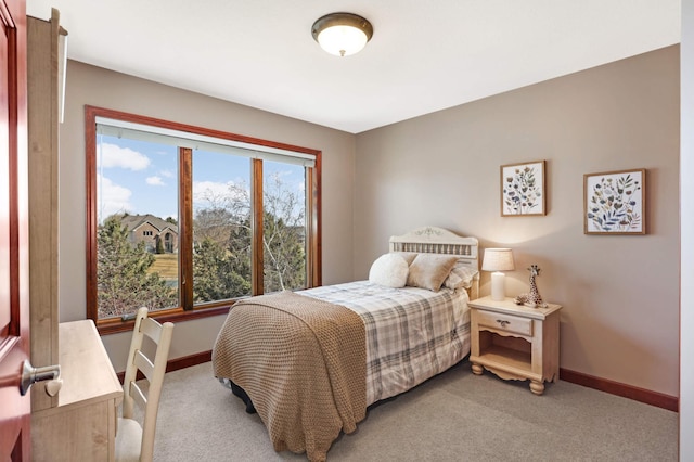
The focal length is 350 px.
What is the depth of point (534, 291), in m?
2.959
